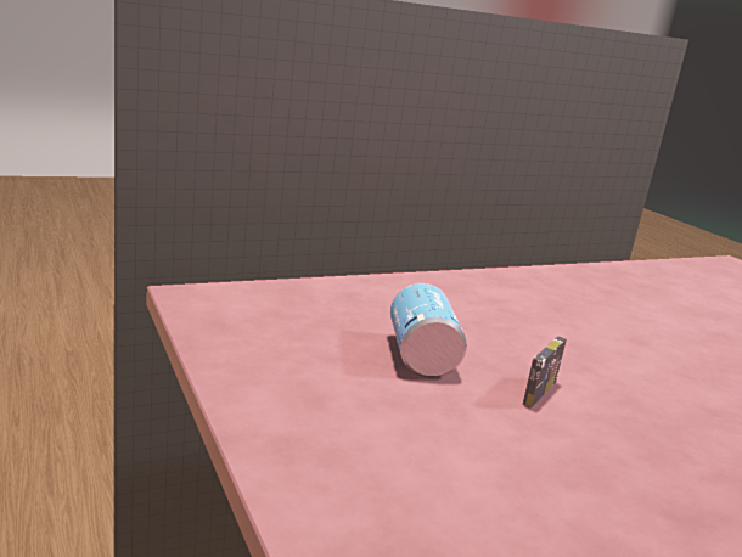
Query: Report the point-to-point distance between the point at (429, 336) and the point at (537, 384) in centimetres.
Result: 12
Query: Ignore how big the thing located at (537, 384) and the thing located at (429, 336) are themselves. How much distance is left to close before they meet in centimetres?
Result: 7
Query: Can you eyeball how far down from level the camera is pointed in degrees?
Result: 20
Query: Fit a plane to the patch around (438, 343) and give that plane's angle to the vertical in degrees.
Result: 0
